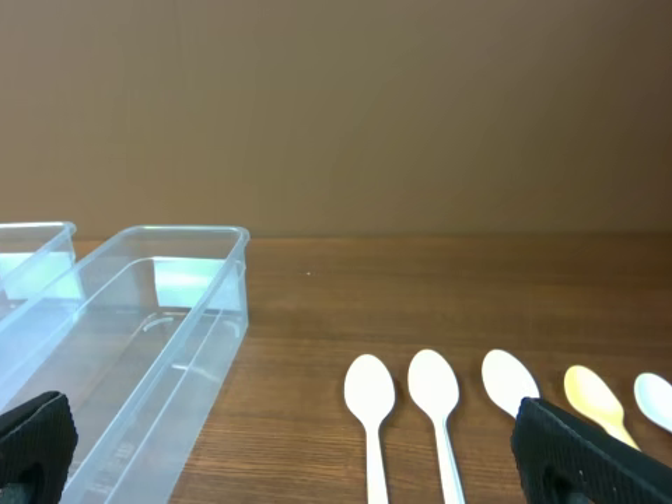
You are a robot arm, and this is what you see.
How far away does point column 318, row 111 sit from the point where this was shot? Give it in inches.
Approx. 22.2 inches.
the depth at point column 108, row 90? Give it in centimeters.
Approx. 55.4 centimeters.
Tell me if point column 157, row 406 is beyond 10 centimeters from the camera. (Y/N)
Y.
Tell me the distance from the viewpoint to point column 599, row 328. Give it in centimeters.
Approx. 43.7 centimeters.
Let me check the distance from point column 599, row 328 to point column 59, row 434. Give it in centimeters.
Approx. 46.0 centimeters.
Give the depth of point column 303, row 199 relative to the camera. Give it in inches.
Approx. 24.4 inches.
